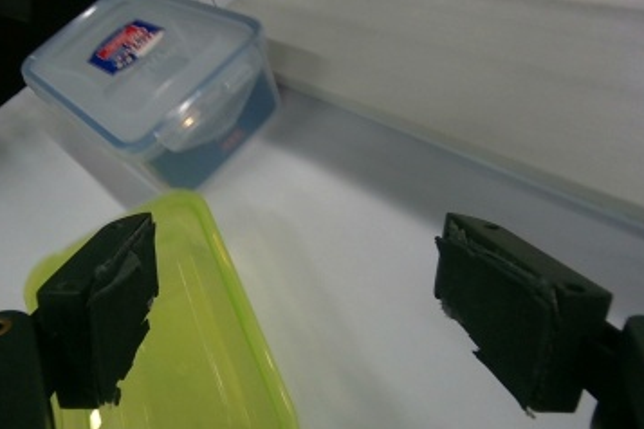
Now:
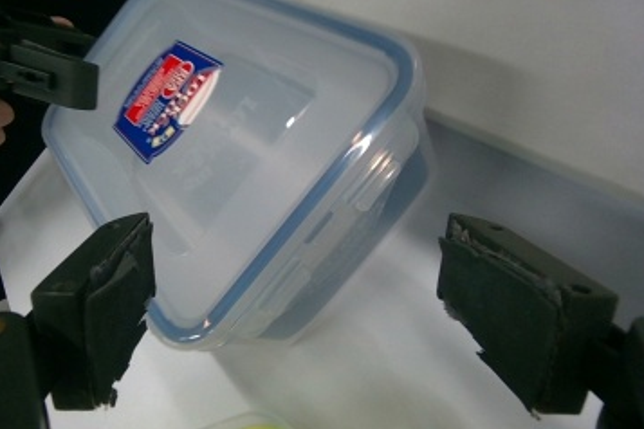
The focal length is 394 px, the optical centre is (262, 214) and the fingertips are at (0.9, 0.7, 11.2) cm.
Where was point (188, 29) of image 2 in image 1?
[143, 14]
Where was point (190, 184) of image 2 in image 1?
[141, 81]
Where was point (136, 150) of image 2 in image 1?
[104, 70]
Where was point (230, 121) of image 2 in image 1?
[166, 54]
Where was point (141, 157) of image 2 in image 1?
[108, 73]
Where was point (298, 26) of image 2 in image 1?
[207, 13]
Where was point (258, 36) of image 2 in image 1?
[186, 18]
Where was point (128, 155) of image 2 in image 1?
[98, 74]
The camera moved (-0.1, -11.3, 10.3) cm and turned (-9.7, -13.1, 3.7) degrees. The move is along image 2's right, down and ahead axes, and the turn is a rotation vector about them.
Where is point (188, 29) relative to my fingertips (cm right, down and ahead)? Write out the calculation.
Same point in image 1: (143, 14)
Lens distortion: small
Without the rotation = (143, 14) rotated by (9.7, 13.1, -3.7) degrees = (214, -60)
Shift in y = -60 - 29 = -89 px
Pixels from centre = -60 - 214 = -274 px
Depth = (focal length * move down - pixels from centre * move ahead) / shift = (394 * (-11.3) - (-274) * 10.3) / (-89) = (-4452.2 - (-2822.2)) / (-89) = -1630 / (-89) = 18.3 cm
Right of the camera = (x - centre x) * depth / focal length = (188 - 262) * 18.3 / 394 = -3.4 cm
Down from the camera = (y - centre y) * depth / focal length = (29 - 214) * 18.3 / 394 = -8.6 cm
From the fingertips = (right, down, depth) - fingertips = (-3.4, -8.6, 18.3) - (0.9, 0.7, 11.2) = (-4.3, -9.3, 7.1) cm
Between the fingers? no
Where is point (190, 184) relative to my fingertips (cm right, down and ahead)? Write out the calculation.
Same point in image 1: (141, 81)
Lens distortion: small
Without the rotation = (141, 81) rotated by (9.7, 13.1, -3.7) degrees = (219, 15)
Shift in y = 15 - 184 = -169 px
Pixels from centre = 15 - 214 = -199 px
Depth = (focal length * move down - pixels from centre * move ahead) / shift = (394 * (-11.3) - (-199) * 10.3) / (-169) = (-4452.2 - (-2049.7)) / (-169) = -2402.5 / (-169) = 14.2 cm
Right of the camera = (x - centre x) * depth / focal length = (190 - 262) * 14.2 / 394 = -2.6 cm
Down from the camera = (y - centre y) * depth / focal length = (184 - 214) * 14.2 / 394 = -1.1 cm
From the fingertips = (right, down, depth) - fingertips = (-2.6, -1.1, 14.2) - (0.9, 0.7, 11.2) = (-3.5, -1.8, 3.0) cm
Between the fingers? no
